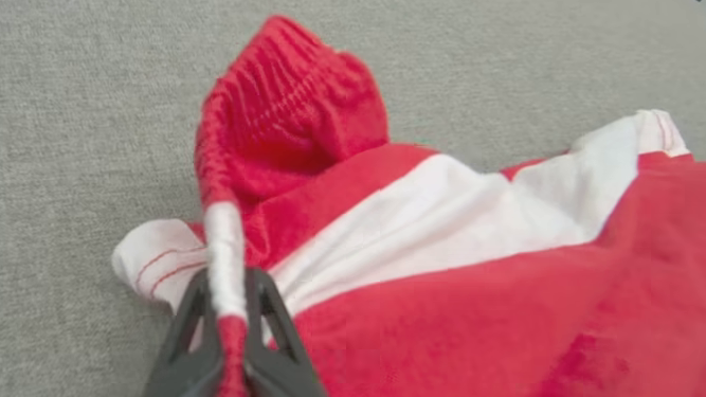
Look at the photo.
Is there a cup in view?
No, there isn't.

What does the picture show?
A dark gripper is at a red and white garment with a gathered elastic edge, lying on a grey fabric-like surface.

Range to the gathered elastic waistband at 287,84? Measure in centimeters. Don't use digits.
twelve centimetres

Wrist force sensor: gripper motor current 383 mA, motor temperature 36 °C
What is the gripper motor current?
383 mA

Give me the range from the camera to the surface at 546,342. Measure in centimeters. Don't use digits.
thirteen centimetres

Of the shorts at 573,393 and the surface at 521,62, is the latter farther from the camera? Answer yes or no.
yes

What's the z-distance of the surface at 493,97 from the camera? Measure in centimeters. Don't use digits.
twenty-seven centimetres

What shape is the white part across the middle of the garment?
It is a long, uneven band.

